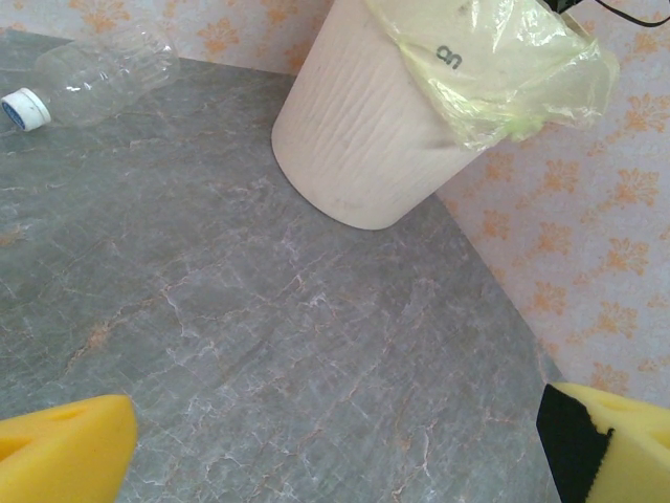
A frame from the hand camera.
Q: distance left right from fingers to the bottle? I need it in metres. Answer in a sentence.
A: For the fingers to line up with the bottle, the hand should shift 0.223 metres to the left.
Q: What is the forward (approach-axis) distance from the jaw tips to the bottle? I need it in metres. Answer in a sentence.
A: Along the tool axis, the bottle sits beyond the tool tip by 0.319 metres.
Q: Up or down, going by the wrist camera, to point the end effector at the bottle? Answer in a sentence.
A: Judging by the wrist camera, the tool tip reaches alignment with the bottle by moving up.
